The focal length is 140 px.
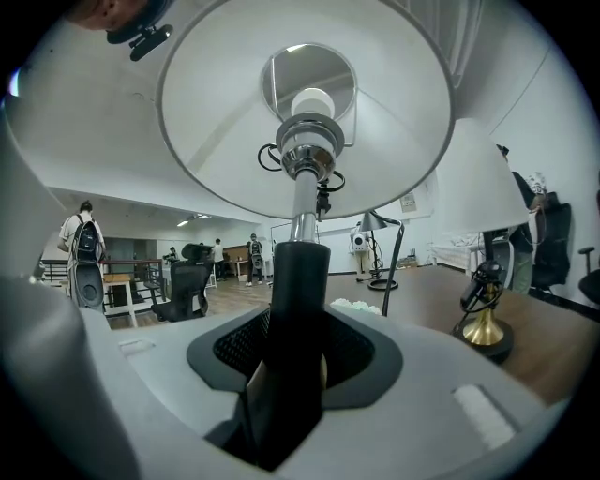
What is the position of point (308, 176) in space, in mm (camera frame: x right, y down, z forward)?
(7, -46, 104)

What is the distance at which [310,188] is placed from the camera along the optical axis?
0.337 ft

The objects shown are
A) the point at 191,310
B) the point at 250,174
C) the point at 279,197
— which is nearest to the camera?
the point at 250,174

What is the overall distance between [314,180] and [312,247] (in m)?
0.054

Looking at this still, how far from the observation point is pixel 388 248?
3.600m

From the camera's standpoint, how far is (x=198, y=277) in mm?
1138

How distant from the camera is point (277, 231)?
384.3cm

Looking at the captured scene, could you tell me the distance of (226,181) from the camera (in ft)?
0.479

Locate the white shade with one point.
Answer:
[240,127]

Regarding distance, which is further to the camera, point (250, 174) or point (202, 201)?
point (202, 201)

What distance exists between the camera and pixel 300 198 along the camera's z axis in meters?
0.102

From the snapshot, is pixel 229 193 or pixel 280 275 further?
pixel 229 193

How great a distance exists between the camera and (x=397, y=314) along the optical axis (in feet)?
1.054

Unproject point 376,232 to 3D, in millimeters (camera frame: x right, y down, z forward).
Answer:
(2167, -116, 3728)

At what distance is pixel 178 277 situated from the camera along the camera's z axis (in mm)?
957

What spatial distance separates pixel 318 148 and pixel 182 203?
3808mm

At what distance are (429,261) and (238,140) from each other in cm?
466.0

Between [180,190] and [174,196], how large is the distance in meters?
0.205
